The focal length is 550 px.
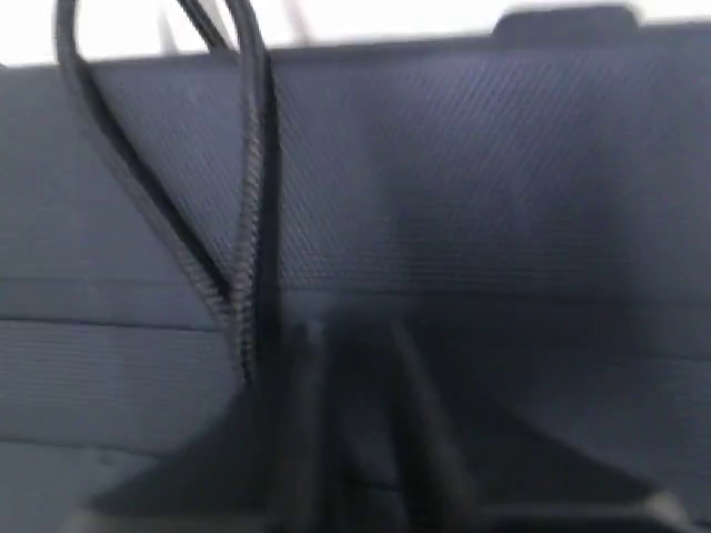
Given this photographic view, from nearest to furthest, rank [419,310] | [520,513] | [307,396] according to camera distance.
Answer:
[520,513] < [307,396] < [419,310]

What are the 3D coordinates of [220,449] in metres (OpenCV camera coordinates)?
(-0.017, 0.026, 0.069)

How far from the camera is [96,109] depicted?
0.411 ft

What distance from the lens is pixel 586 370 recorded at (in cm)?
10.9

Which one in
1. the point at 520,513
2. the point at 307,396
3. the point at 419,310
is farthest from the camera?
the point at 419,310

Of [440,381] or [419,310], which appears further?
[419,310]

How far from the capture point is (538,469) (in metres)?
0.061

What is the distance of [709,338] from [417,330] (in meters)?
0.054

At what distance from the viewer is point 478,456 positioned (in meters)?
0.065

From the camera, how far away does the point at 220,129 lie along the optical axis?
118 millimetres

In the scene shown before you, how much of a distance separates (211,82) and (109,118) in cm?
2.7

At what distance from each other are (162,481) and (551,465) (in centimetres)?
4.3

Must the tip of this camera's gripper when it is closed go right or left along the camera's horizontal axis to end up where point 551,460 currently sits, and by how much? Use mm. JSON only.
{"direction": "right", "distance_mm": 21}

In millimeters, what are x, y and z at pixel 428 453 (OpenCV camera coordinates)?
(9, 27, 69)

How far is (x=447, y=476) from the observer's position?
61mm

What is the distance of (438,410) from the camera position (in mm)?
79

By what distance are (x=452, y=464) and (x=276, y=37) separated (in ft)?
0.348

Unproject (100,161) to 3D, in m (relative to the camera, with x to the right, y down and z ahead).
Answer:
(-0.059, -0.019, 0.129)

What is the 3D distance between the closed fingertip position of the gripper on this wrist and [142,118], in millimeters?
77

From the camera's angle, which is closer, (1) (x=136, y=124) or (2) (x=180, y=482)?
(2) (x=180, y=482)

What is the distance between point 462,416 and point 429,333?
3.2 cm

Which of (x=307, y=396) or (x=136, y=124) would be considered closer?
(x=307, y=396)

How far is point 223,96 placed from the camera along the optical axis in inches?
4.59

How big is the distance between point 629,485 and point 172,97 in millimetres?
110

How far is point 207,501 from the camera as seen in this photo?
5.5 centimetres

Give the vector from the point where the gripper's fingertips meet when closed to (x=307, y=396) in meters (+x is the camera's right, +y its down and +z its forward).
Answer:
(-0.009, -0.007, -0.033)
